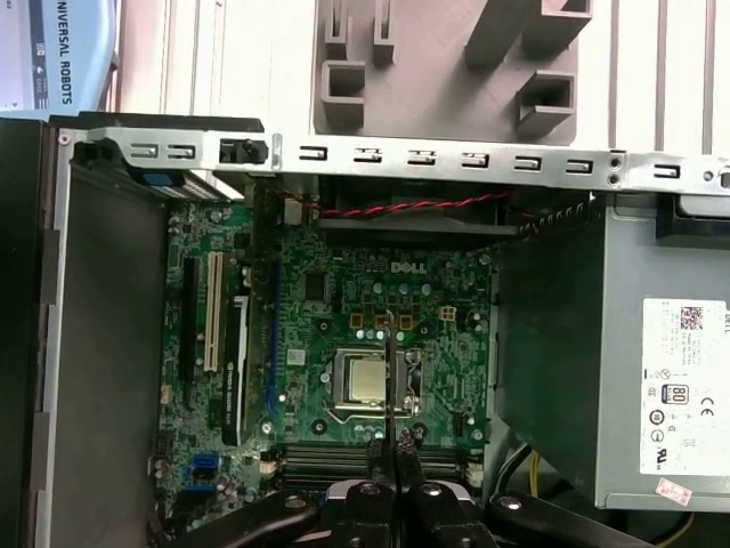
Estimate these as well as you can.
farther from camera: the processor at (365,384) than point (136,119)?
yep
